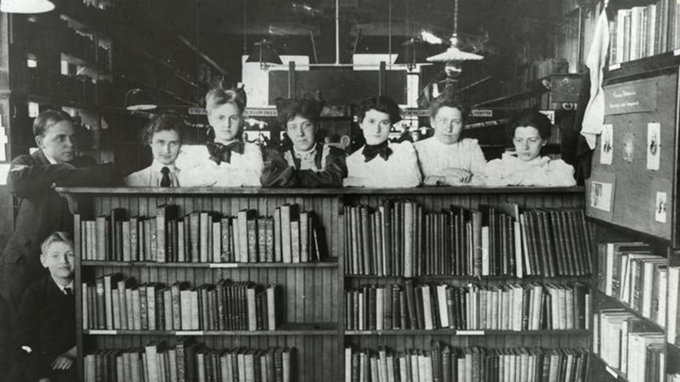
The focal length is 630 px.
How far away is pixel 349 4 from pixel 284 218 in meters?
1.75

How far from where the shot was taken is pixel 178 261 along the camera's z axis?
3.75 metres

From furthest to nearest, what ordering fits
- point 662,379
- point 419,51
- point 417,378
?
point 419,51 > point 417,378 > point 662,379

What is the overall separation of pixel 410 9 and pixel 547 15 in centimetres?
104

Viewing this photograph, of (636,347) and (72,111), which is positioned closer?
(636,347)

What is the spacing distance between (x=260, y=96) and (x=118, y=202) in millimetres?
1154

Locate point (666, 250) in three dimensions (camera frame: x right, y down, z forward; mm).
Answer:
(1692, 307, 3270)

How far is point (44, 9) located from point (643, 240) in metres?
3.42

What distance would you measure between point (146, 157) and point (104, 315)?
1022mm

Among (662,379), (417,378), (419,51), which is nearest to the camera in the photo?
(662,379)

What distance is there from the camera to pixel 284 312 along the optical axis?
397cm

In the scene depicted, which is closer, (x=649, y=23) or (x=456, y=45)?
(x=649, y=23)

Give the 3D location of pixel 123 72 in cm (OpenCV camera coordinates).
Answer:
(-158, -86, 461)

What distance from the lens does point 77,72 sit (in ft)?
15.0

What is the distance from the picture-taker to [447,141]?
13.3 ft

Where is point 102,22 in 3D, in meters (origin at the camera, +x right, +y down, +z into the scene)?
(-1.69, -1.20, 4.48)

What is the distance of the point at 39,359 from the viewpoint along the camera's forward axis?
3748mm

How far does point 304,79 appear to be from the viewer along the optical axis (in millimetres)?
4355

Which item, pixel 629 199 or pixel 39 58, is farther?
pixel 39 58

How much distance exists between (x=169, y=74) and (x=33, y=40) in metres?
0.90

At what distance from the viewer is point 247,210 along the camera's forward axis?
149 inches

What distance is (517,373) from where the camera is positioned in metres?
3.71

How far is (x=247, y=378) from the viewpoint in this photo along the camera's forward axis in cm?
374
